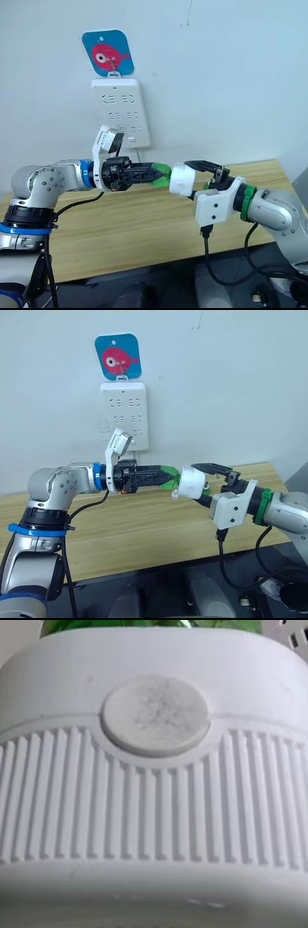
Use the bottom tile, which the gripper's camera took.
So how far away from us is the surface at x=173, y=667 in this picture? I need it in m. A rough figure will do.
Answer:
Approximately 0.07 meters
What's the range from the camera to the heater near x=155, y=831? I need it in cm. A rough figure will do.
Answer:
Approximately 6 centimeters
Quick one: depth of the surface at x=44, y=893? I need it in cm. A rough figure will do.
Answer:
Approximately 6 centimeters
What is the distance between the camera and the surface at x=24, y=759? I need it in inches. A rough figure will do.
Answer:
Approximately 3 inches
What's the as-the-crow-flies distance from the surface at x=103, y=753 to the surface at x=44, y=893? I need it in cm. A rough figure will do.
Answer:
Approximately 2 centimeters
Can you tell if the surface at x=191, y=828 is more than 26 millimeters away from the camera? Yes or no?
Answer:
Yes
